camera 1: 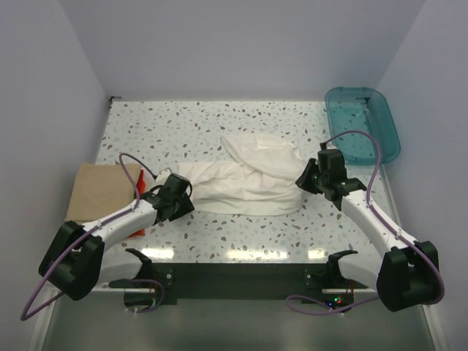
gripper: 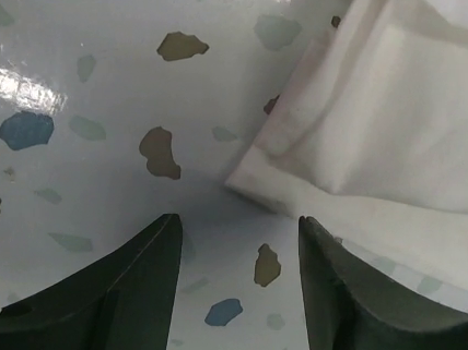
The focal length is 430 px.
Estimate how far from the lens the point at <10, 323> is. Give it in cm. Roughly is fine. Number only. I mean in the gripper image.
6

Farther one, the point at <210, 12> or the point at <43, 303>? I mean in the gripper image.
point at <210, 12>

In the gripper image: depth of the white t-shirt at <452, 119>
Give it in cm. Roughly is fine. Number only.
13

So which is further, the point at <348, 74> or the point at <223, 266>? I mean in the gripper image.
point at <223, 266>

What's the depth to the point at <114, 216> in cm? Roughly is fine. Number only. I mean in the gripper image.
15

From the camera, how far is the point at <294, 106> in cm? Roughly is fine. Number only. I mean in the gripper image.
14

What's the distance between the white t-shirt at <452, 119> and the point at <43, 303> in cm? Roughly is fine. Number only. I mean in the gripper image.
12

